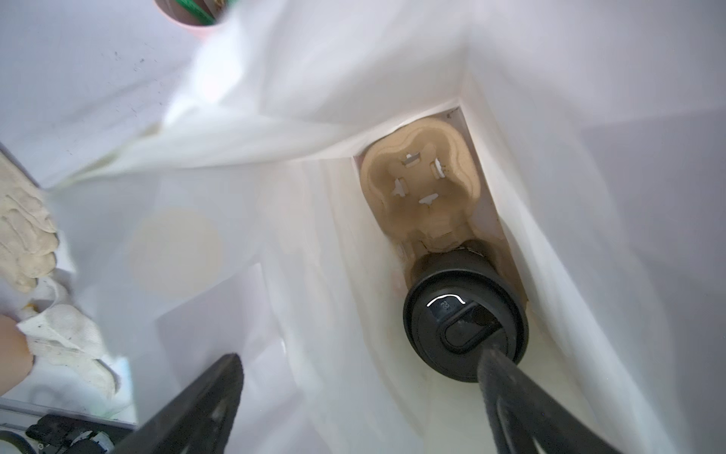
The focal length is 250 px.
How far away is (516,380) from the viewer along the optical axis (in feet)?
0.248

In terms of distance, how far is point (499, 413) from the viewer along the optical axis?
8.4cm

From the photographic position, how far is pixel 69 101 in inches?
12.91

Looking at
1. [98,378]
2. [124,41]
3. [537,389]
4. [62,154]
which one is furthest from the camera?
[98,378]

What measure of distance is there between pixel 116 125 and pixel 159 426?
406 mm

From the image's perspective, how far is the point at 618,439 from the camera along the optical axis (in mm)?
169

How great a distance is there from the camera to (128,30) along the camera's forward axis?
311mm

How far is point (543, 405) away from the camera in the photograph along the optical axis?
6.6 centimetres

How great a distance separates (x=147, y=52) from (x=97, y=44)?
0.067 metres

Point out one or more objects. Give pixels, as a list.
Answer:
- cardboard carrier (420, 184)
- lidded black coffee cup (465, 326)

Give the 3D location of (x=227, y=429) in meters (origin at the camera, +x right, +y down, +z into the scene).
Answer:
(-0.044, 0.066, 0.086)

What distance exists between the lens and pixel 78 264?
68 millimetres

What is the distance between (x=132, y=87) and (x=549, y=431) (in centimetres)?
46.5

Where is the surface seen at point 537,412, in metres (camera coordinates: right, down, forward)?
(0.046, 0.047, 0.066)

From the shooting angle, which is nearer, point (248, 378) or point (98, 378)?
point (248, 378)

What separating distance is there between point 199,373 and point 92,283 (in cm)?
3.8

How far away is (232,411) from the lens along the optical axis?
8.9cm

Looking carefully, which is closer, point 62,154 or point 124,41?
point 124,41
